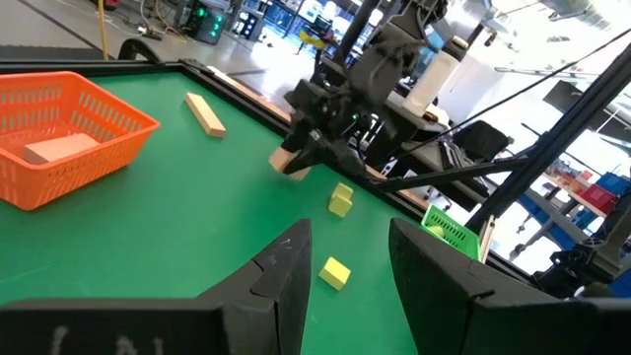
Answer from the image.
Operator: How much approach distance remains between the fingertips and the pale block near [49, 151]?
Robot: That'd be 18.5 cm.
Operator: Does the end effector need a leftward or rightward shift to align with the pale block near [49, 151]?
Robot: From what I can see, left.
